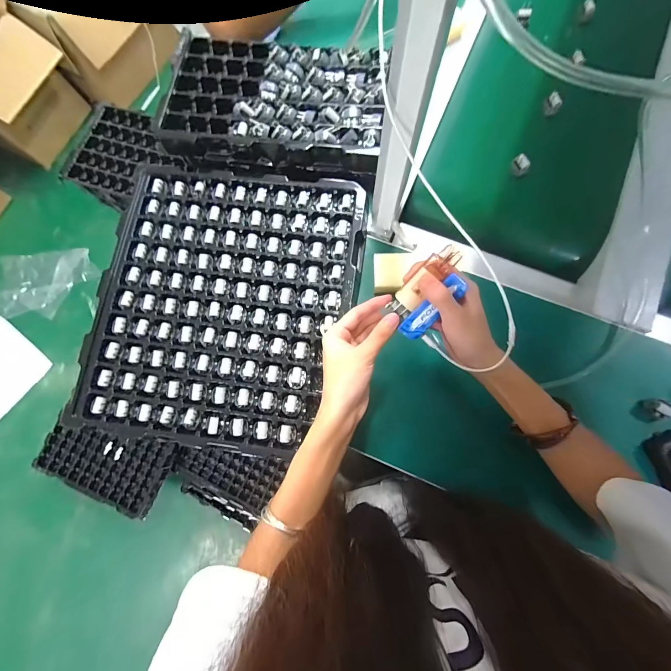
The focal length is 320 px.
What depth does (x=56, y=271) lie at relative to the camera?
51.20 inches

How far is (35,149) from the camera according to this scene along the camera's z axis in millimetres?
1401

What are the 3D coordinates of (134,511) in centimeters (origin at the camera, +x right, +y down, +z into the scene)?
(-60.6, 52.9, 95.5)

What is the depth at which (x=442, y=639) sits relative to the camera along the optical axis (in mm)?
203

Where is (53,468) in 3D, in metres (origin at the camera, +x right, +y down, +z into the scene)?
(-0.892, 0.420, 1.004)

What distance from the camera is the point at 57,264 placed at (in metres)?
1.293

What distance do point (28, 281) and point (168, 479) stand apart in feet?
3.361

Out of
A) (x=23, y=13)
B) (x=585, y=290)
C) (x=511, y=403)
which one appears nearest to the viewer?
(x=511, y=403)

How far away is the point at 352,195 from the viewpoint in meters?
0.467

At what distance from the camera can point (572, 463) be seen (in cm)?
34.5

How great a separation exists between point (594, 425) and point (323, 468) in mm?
376

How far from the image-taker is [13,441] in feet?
3.911

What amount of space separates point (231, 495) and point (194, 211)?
898 mm

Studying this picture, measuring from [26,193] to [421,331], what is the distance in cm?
199.0

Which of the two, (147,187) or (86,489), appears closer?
(147,187)

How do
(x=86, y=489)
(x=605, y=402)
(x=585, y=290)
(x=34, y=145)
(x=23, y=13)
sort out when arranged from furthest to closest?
(x=34, y=145)
(x=23, y=13)
(x=86, y=489)
(x=585, y=290)
(x=605, y=402)

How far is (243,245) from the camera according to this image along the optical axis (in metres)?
0.469

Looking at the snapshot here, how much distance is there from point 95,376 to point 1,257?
4.628 feet

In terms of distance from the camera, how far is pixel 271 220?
478 mm

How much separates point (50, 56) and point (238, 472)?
1656mm

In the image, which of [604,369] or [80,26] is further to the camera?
[80,26]

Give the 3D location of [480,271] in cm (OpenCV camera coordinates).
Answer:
(23.6, -10.4, 51.4)

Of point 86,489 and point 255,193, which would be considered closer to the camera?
point 255,193
